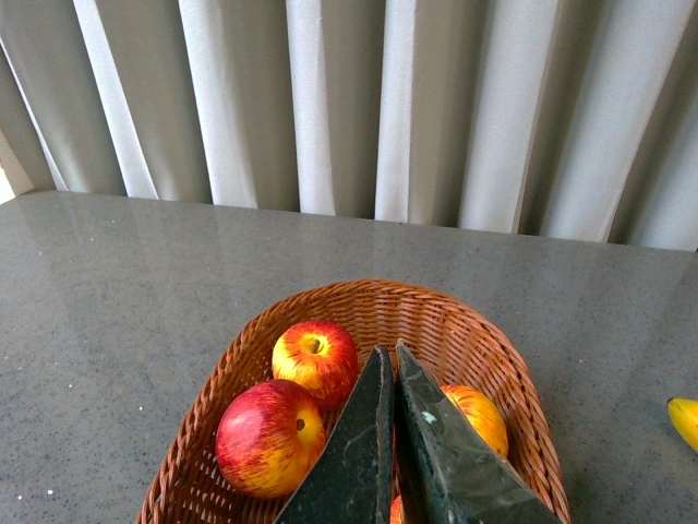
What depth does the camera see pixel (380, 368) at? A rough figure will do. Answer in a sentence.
It's about 9cm away.
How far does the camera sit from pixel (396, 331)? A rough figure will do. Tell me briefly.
About 42cm from the camera.
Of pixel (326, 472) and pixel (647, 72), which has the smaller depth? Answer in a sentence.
Pixel (326, 472) is the nearer one.
